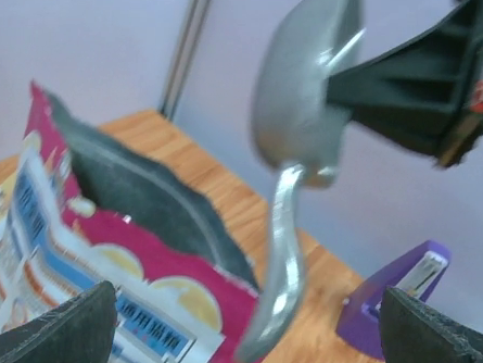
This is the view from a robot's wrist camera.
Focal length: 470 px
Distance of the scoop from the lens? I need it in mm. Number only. 211
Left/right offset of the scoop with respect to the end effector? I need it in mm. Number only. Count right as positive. 22
